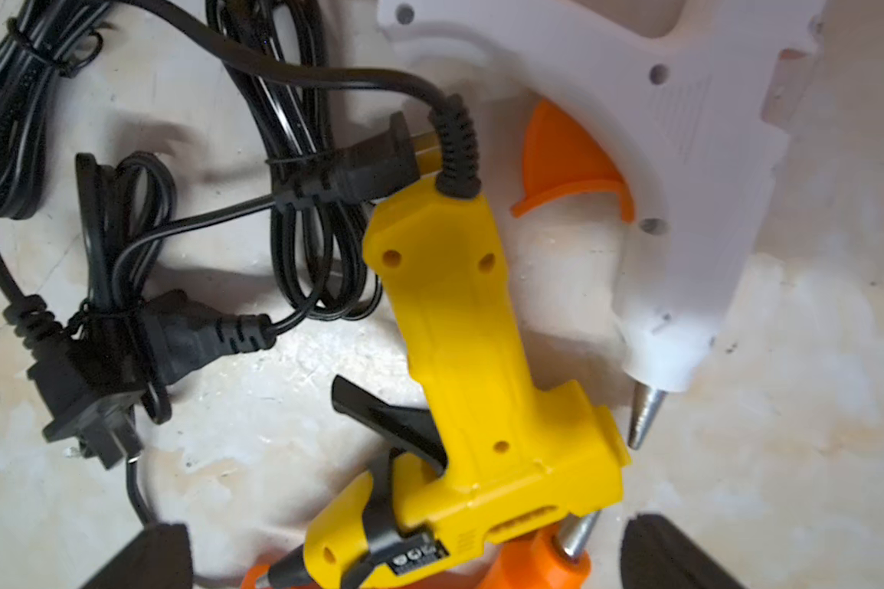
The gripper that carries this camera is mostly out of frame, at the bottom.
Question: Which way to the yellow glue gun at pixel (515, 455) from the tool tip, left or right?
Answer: Right.

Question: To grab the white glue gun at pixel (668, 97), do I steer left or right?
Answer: Right.

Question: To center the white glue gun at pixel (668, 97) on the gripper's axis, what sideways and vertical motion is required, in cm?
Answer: Right 7 cm / up 7 cm.

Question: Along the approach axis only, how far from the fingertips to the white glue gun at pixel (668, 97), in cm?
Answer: Roughly 7 cm.

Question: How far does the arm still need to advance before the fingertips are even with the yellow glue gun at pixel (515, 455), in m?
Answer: Roughly 0.05 m.

